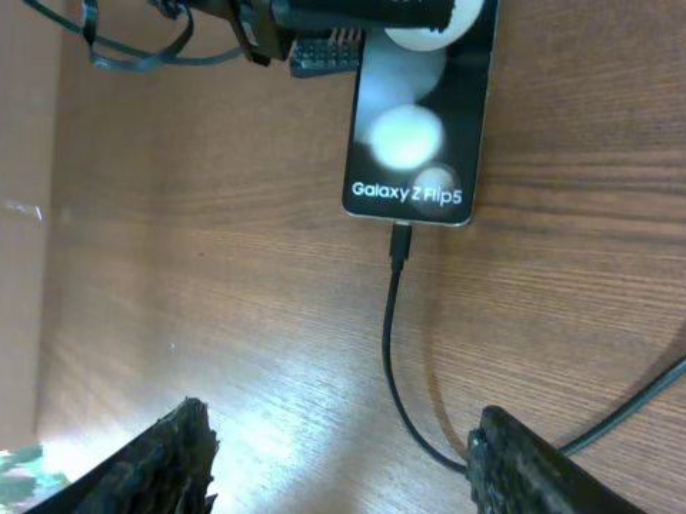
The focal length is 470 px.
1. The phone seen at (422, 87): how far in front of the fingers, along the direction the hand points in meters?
0.189 m
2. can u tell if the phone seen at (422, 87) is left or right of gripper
right
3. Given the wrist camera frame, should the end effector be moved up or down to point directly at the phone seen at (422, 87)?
up
